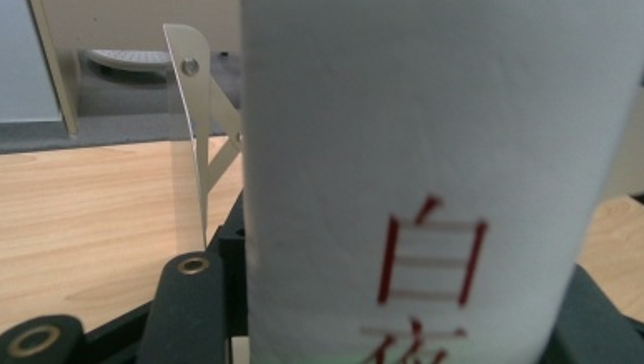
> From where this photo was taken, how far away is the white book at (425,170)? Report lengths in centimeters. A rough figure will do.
The z-distance from the camera to the white book at (425,170) is 5 cm.
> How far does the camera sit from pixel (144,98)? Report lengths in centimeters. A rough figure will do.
Pixel (144,98) has a depth from the camera of 147 cm.
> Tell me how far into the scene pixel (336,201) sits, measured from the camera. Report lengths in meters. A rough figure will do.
From where the picture was taken, pixel (336,201) is about 0.05 m away.
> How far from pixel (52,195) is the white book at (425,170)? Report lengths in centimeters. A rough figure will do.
Pixel (52,195) lies at a distance from the white book at (425,170) of about 34 cm.
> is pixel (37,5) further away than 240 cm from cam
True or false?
false
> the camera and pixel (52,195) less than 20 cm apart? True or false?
false
